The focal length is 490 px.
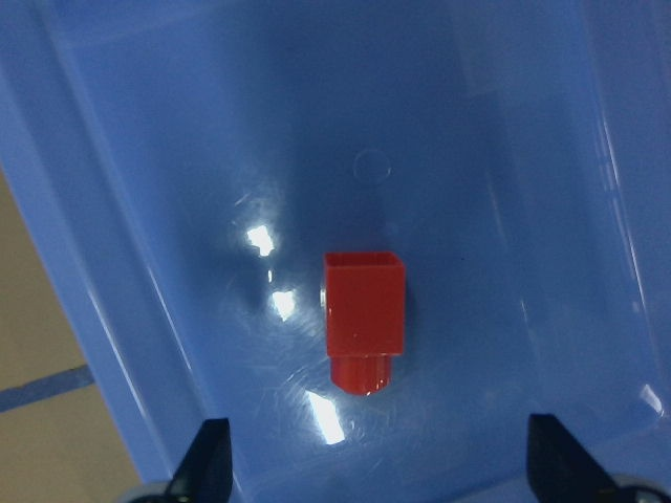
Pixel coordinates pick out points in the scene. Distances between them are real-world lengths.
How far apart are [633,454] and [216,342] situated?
210 millimetres

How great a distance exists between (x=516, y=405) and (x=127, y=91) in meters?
0.220

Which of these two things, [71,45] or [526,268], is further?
[526,268]

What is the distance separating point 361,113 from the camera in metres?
0.202

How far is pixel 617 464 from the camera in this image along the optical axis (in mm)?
239

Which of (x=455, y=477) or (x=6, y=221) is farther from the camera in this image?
(x=455, y=477)

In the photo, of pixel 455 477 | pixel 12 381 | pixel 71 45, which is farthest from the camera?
pixel 455 477

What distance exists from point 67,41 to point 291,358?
0.516 ft

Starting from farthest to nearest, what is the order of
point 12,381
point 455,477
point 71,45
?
1. point 455,477
2. point 12,381
3. point 71,45

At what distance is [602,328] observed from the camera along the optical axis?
0.231 m

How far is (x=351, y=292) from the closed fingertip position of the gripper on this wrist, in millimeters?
51

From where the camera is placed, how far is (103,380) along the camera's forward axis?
0.627 feet

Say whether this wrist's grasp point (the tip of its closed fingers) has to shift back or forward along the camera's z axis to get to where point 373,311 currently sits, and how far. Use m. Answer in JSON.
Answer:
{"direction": "forward", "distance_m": 0.030}

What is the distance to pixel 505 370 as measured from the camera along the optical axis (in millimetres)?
228

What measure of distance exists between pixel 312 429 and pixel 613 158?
18.3 centimetres

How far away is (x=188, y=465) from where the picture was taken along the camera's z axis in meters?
0.119

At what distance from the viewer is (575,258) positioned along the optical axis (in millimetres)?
223

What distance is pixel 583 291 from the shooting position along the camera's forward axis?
0.226 meters

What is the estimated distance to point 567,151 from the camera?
0.214 meters

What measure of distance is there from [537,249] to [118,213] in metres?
0.181

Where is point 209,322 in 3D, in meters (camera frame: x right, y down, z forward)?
(-0.056, 0.030, 0.211)

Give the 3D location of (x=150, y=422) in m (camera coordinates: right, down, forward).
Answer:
(-0.077, 0.069, 0.199)

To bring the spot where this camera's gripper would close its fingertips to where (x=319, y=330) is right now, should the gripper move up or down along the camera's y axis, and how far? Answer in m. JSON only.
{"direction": "up", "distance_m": 0.023}

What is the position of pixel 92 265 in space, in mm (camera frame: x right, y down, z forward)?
(-97, 5, 192)

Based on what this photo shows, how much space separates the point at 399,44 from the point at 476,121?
4.5 centimetres

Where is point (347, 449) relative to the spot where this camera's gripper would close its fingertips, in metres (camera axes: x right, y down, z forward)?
(-0.008, 0.034, 0.067)

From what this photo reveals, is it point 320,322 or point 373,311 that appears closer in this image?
point 373,311
